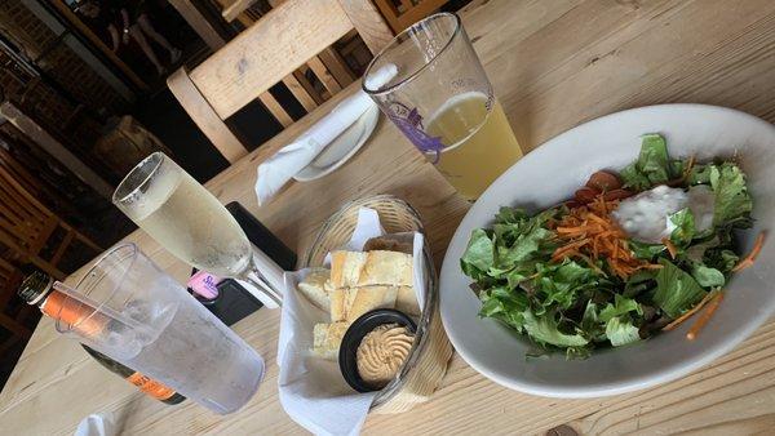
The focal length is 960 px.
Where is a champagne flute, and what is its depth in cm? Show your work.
Location: (195, 226)
Endpoints: (129, 173), (282, 297)
Apparent span = √((282 - 129)² + (297 - 173)²) = 197 px
Physical span ≈ 16.2 cm
Distance from the camera = focal length × physical span / apparent span = 960 × 16.2 / 197 = 78.9 cm
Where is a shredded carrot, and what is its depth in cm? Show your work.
Location: (596, 239)
Endpoints: (565, 216), (651, 267)
Apparent span = √((651 - 565)² + (267 - 216)²) = 100 px
Physical span ≈ 6.7 cm
Distance from the camera = focal length × physical span / apparent span = 960 × 6.7 / 100 = 64.3 cm
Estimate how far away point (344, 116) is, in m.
0.942
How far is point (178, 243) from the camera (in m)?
0.790
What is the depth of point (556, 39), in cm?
85.3
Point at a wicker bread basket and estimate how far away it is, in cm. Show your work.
Location: (429, 321)
Endpoints: (362, 200), (426, 399)
Apparent span = √((426 - 362)² + (399 - 200)²) = 209 px
Physical span ≈ 15.0 cm
Distance from the camera = focal length × physical span / apparent span = 960 × 15.0 / 209 = 68.9 cm
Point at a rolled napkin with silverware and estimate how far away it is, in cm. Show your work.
Location: (315, 139)
Endpoints: (256, 192), (397, 67)
Apparent span = √((397 - 256)² + (192 - 67)²) = 188 px
Physical span ≈ 18.8 cm
Distance from the camera = focal length × physical span / apparent span = 960 × 18.8 / 188 = 96.0 cm
